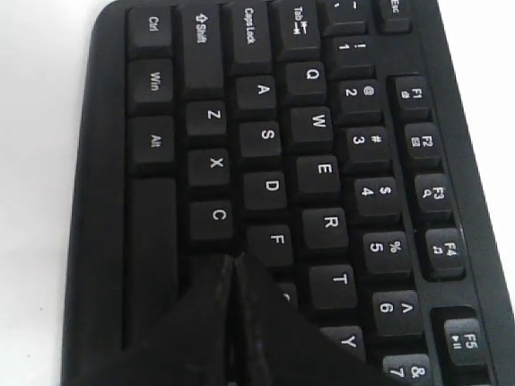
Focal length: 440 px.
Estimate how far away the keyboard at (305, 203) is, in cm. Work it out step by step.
Real size ≈ 14.4 cm
Opposite edges: (74, 203), (484, 203)
Apparent size = 484 - 74 = 410 px
Distance = focal length × real size / apparent size = 440 × 14.4 / 410 = 15.5 cm
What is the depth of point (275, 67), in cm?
16.9
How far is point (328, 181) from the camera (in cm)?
15.3
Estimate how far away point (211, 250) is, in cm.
14.8
